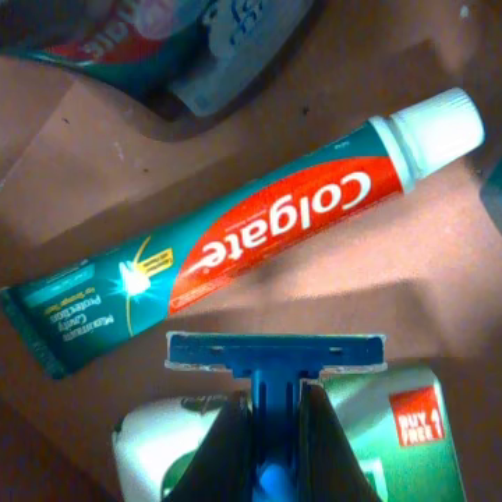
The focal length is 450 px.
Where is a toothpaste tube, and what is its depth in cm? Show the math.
Location: (77, 311)
Edges: (23, 336), (481, 126)
Size in the image = √((481 − 23)² + (336 − 126)²) = 504 px
True size ≈ 14.4 cm
Depth = focal length × true size / size in the image = 450 × 14.4 / 504 = 12.9 cm
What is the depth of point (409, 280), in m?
0.132
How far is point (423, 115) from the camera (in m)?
0.110
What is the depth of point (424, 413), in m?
0.110
